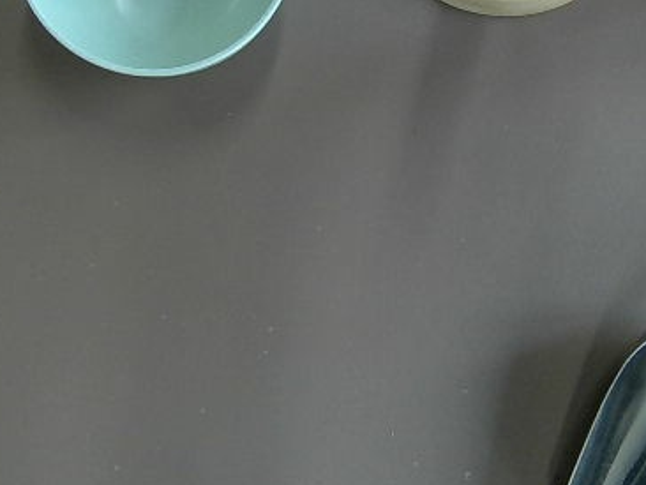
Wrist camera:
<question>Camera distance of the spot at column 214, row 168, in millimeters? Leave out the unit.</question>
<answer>429</answer>
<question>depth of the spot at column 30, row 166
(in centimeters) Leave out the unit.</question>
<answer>43.0</answer>
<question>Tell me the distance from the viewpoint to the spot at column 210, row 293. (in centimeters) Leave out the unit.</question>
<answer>42.9</answer>
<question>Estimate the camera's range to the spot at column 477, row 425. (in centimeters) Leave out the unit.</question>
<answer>42.7</answer>
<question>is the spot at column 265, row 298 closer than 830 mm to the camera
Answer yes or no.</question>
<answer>Yes.</answer>
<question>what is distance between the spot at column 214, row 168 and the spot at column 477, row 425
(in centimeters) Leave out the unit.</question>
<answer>19.1</answer>
